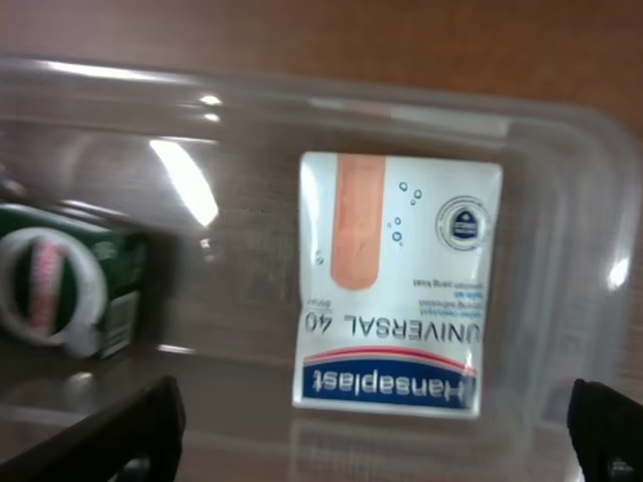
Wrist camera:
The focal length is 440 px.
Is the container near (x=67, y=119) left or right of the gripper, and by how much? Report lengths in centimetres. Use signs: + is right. -16.9
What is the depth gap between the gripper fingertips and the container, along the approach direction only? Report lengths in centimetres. 15.8
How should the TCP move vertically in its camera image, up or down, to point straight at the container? up
